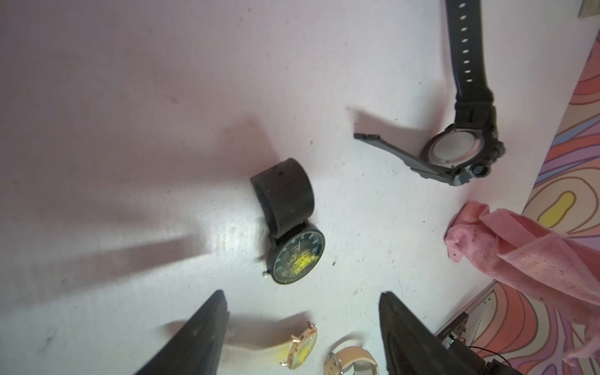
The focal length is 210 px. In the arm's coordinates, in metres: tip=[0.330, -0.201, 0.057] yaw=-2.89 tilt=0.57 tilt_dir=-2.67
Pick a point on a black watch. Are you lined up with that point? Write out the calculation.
Black watch: pixel (297, 256)
Where the gripper would land: (271, 260)
Gap right in the image ≈ 0.018 m
Gap up in the image ≈ -0.004 m
Image right, in the arm's axes = (cos(yaw), sin(yaw)) = (cos(-2.89), sin(-2.89)) = (-0.969, -0.249)
Image up, in the arm's axes = (-sin(yaw), cos(yaw)) = (0.249, -0.969)
Move = gap right * image right + gap up * image up = 0.018 * (-0.969, -0.249) + (-0.004) * (0.249, -0.969) = (-0.018, -0.001) m
Target = tip + move = (0.330, -0.201) + (-0.018, -0.001) = (0.312, -0.202) m
Distance to move = sqrt((-0.018)^2 + (-0.001)^2) = 0.018 m
Lined up (within 0.02 m)? 0.018 < 0.02, so yes
